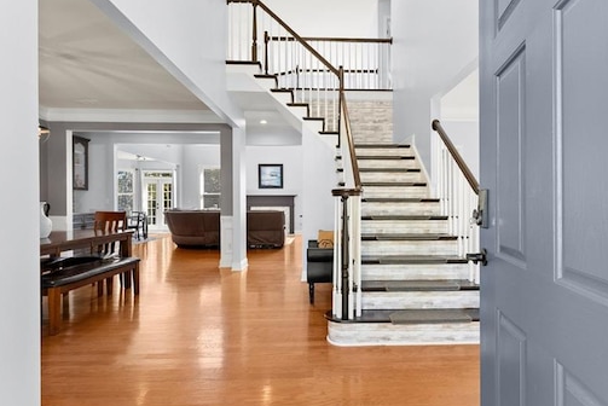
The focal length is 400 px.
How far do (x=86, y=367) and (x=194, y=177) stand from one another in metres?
11.4

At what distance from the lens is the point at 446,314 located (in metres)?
3.06

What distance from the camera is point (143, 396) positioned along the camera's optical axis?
2239 millimetres

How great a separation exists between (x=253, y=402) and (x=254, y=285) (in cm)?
284

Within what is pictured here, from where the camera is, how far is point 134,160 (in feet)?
42.4

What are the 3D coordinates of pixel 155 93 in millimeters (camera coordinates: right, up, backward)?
(-1985, 1473, -5492)

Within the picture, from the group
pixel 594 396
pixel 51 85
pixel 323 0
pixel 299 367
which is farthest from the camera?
pixel 323 0

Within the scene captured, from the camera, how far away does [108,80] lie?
492cm

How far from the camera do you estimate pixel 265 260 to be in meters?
7.00

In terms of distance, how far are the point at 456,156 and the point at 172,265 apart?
4851mm

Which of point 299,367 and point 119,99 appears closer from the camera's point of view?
point 299,367

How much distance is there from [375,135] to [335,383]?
5.23m

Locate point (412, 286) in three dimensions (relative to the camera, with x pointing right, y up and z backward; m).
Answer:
(0.92, -0.71, -3.31)

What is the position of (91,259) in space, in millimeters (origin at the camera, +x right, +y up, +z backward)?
(-2327, -616, -4570)

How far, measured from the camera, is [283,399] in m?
2.15

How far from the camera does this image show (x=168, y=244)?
9.61 meters

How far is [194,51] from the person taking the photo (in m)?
3.86

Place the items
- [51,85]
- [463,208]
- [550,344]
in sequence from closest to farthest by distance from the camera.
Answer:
[550,344]
[463,208]
[51,85]

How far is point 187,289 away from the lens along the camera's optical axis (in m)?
4.85

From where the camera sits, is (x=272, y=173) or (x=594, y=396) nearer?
(x=594, y=396)

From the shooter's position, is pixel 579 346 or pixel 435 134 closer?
pixel 579 346

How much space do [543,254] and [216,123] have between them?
628 cm

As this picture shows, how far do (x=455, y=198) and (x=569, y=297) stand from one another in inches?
129
